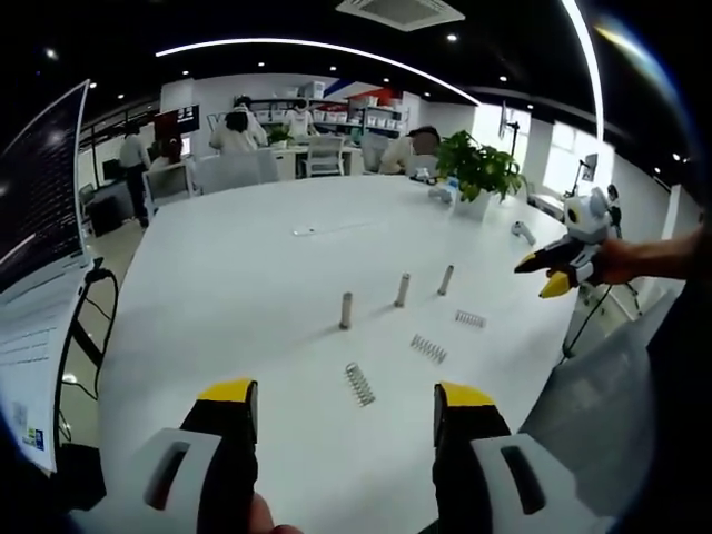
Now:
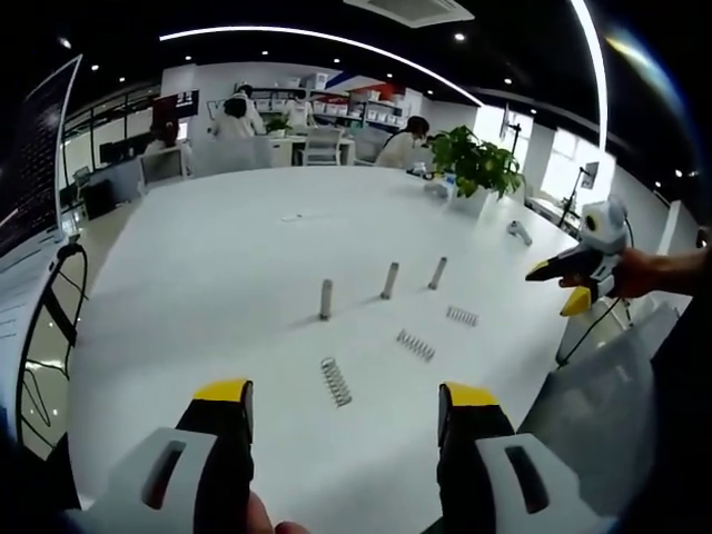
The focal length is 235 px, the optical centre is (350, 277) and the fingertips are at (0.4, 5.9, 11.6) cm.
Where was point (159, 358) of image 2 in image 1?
[185, 373]
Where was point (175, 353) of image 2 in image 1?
[200, 367]
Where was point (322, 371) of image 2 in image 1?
[346, 375]
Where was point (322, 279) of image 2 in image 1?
[342, 292]
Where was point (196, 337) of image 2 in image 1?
[220, 352]
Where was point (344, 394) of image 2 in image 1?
[368, 394]
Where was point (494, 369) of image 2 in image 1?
[500, 367]
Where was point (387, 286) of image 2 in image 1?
[400, 295]
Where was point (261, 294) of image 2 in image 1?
[282, 308]
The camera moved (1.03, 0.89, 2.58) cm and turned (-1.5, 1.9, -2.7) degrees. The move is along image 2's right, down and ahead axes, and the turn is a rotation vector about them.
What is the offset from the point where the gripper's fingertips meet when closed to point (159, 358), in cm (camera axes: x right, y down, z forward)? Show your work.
Match in image 1: (185, 373)
Lens distortion: too large to triangulate
Estimated depth ≈ 20.0 cm
Right of the camera ≈ -22.8 cm
Down from the camera ≈ 9.8 cm
Offset = (right, down, depth) − fingertips = (-22.8, 9.8, 20.0) − (0.4, 5.9, 11.6) = (-23.2, 3.9, 8.4) cm
Between the fingers? no
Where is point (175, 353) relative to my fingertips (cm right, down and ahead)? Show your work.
Match in image 1: (200, 367)
Lens distortion: too large to triangulate
Estimated depth ≈ 21.3 cm
Right of the camera ≈ -20.9 cm
Down from the camera ≈ 9.1 cm
Offset = (right, down, depth) − fingertips = (-20.9, 9.1, 21.3) − (0.4, 5.9, 11.6) = (-21.3, 3.2, 9.7) cm
Between the fingers? no
